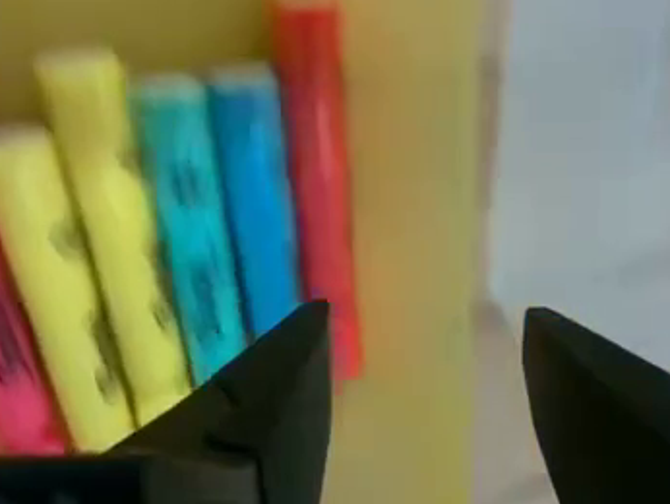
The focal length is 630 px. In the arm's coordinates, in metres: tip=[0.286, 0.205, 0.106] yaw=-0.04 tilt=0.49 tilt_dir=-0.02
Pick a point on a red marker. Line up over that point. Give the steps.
Red marker: pixel (316, 159)
Where the gripper would land: (288, 213)
Gap right in the image ≈ 0.009 m
Gap up in the image ≈ 0.013 m
Image right, in the arm's axes = (cos(yaw), sin(yaw)) = (cos(-0.04), sin(-0.04)) = (0.999, -0.040)
Image up, in the arm's axes = (-sin(yaw), cos(yaw)) = (0.040, 0.999)
Move = gap right × image right + gap up × image up = 0.009 × (0.999, -0.040) + 0.013 × (0.040, 0.999) = (0.010, 0.013) m
New position = tip + move = (0.286, 0.205) + (0.010, 0.013) = (0.296, 0.218) m
Distance to move = √(0.010² + 0.013²) = 0.016 m
Lined up already (within 0.02 m)? 0.016 < 0.02, so yes
